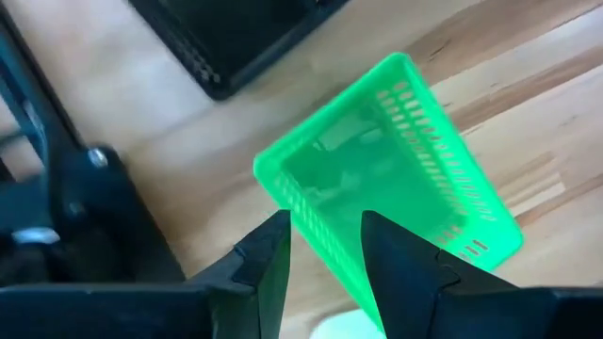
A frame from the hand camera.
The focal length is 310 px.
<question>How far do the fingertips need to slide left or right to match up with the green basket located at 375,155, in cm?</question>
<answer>My estimate is 4.3 cm right.</answer>
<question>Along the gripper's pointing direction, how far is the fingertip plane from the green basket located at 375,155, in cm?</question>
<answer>About 12.4 cm.</answer>
